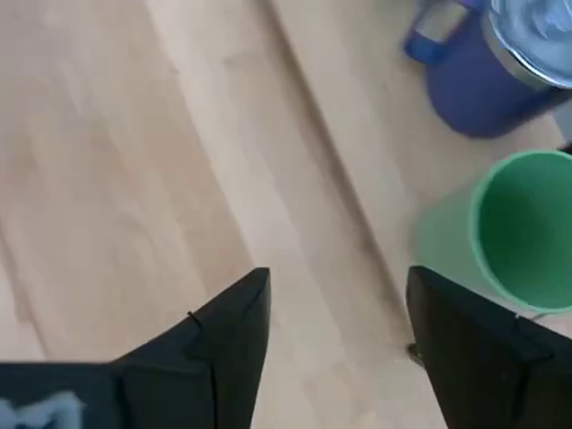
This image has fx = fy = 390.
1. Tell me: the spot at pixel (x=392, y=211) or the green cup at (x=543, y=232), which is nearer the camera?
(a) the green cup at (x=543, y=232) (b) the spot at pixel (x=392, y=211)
a
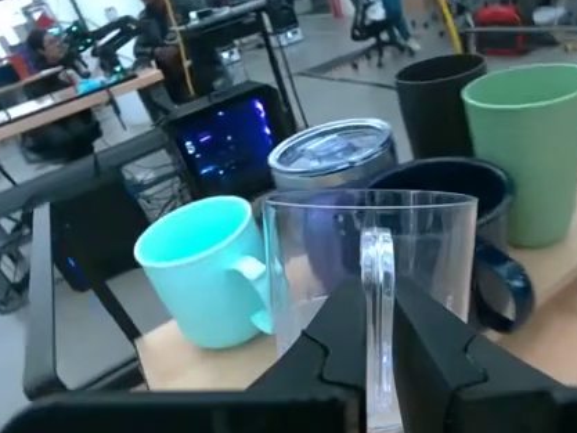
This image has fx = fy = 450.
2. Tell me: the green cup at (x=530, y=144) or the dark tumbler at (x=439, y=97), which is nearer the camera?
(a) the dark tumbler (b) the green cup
b
